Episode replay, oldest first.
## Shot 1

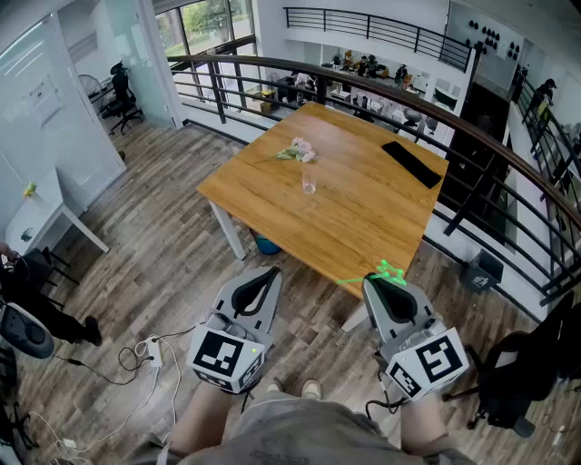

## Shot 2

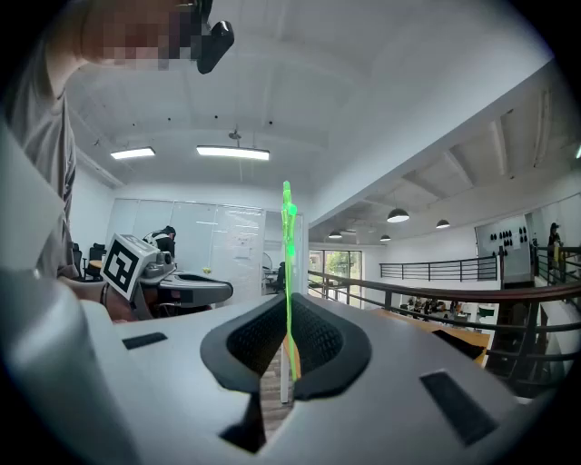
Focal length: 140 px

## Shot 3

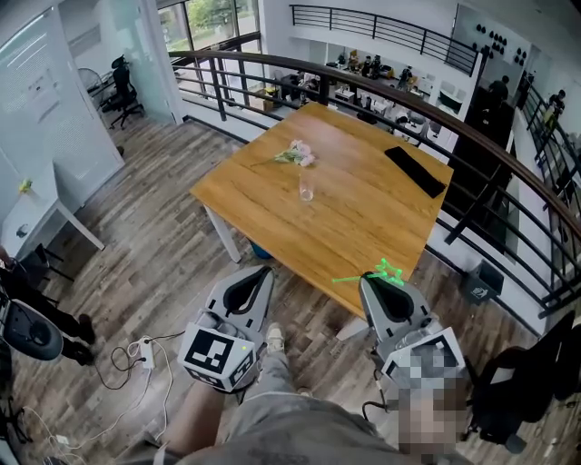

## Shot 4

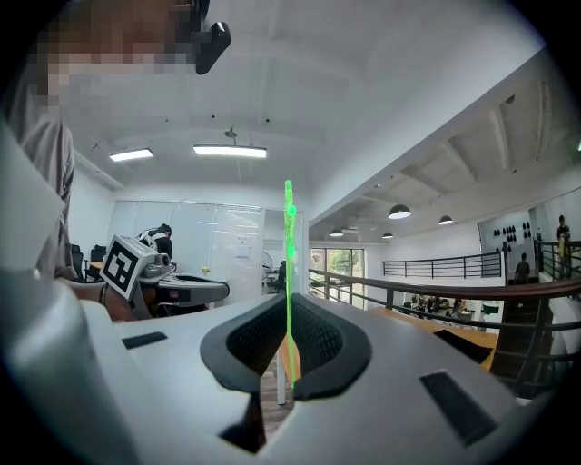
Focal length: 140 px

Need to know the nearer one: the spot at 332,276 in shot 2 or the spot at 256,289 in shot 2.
spot at 332,276 in shot 2
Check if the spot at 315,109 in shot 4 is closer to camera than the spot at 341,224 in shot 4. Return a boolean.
true
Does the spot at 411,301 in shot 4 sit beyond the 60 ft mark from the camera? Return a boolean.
false
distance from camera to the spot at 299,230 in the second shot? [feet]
11.1
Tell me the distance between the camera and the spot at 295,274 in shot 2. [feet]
10.8
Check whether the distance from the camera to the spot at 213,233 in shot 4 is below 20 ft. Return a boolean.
true
